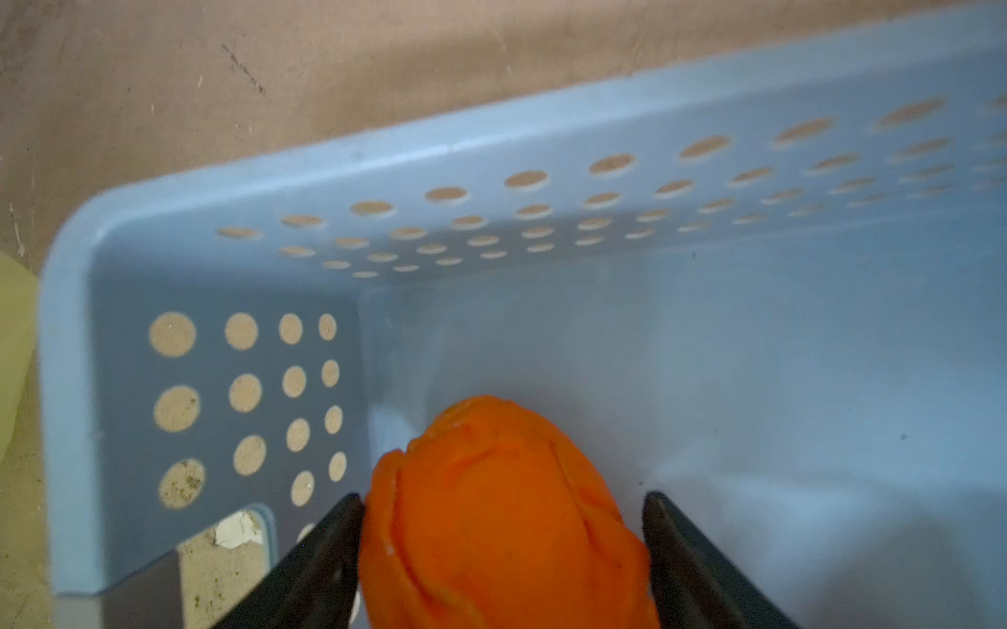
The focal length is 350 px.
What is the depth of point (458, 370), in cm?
13.8
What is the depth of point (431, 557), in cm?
7.4
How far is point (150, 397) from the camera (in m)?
0.069
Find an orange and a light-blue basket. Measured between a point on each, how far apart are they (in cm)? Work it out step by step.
Orange: at (498, 542), depth ≈ 7.4 cm
Light-blue basket: at (697, 254), depth ≈ 12.3 cm
Gap in the image plane ≈ 9.5 cm
Depth gap = 12.3 − 7.4 = 4.9 cm
Distance = √(gap in the image plane² + depth gap²) = √(9.5² + 4.9²) = 10.7 cm
